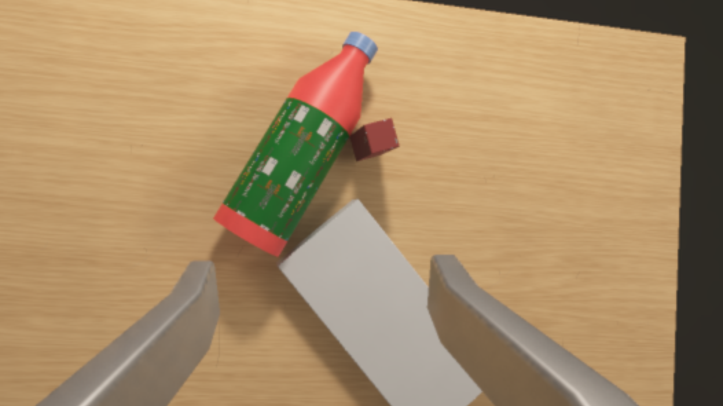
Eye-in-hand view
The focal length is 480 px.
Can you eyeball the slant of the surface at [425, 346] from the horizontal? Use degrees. 0
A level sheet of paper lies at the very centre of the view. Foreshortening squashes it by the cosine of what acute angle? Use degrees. 12
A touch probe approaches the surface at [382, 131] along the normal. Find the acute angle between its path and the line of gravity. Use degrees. 0
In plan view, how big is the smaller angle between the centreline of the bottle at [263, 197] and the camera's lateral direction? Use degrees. 59
